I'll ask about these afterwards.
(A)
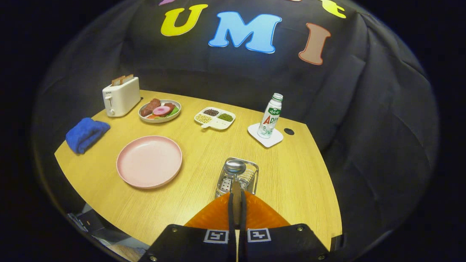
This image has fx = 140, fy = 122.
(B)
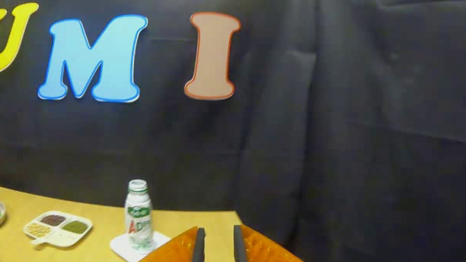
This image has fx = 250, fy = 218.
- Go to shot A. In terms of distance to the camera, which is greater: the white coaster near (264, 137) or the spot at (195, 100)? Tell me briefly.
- The spot at (195, 100).
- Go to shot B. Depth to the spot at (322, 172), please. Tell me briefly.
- It's about 71 centimeters away.
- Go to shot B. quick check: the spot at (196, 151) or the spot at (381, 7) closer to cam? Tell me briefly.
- The spot at (381, 7) sits closer.
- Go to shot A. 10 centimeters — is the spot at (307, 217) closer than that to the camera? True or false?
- false
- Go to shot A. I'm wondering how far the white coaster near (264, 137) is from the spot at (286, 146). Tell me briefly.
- Looks like 10 centimeters.
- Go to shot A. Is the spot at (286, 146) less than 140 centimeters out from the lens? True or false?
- true
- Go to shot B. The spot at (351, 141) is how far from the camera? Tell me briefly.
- Approximately 63 centimeters.
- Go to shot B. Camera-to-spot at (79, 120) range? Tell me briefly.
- 68 centimeters or so.
